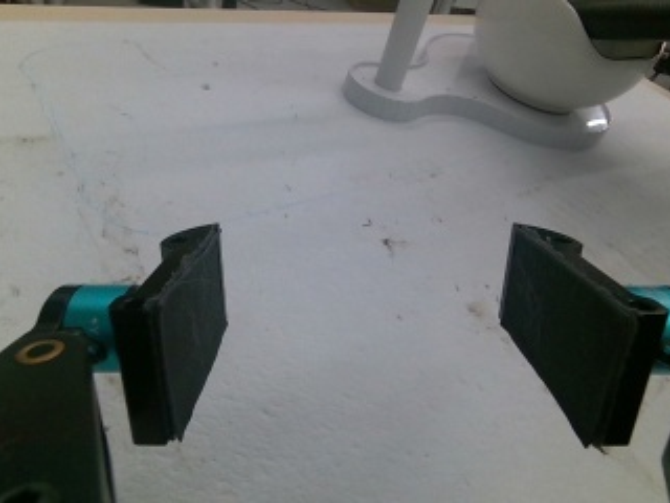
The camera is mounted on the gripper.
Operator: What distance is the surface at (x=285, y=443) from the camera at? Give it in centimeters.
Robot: 14.0 centimeters.
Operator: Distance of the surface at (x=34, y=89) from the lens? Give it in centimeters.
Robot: 23.1 centimeters.
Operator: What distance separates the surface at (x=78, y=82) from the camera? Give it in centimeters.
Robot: 24.5 centimeters.
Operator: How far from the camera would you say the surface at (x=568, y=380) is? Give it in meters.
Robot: 0.087 meters.
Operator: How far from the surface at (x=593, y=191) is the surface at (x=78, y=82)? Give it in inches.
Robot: 13.1 inches.
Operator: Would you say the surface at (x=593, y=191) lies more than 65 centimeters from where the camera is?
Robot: No.
